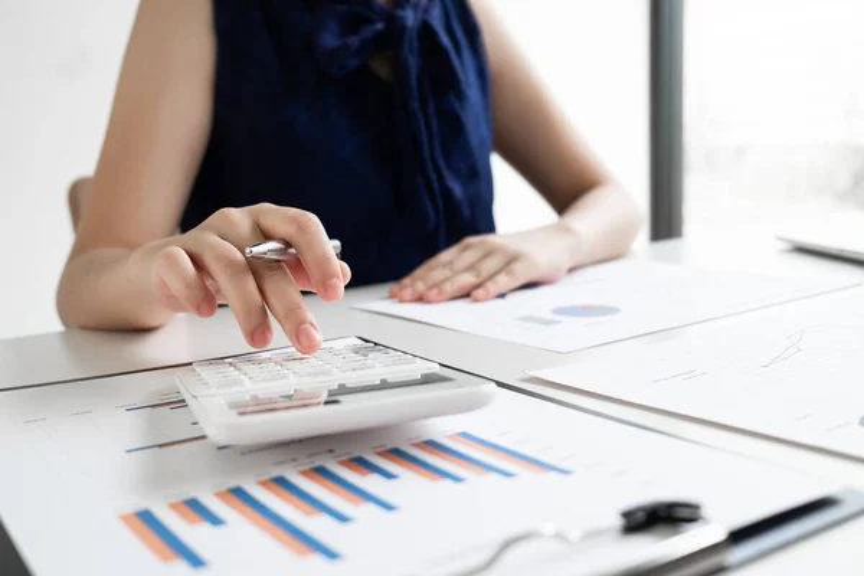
- the white calculator at (323,392) depth (cm): 72.9
- farther of the silver pen at (280,249) and the paper document at (608,304): paper document
- further back: the spot at pixel (258,164) or the spot at pixel (860,431): spot at pixel (258,164)
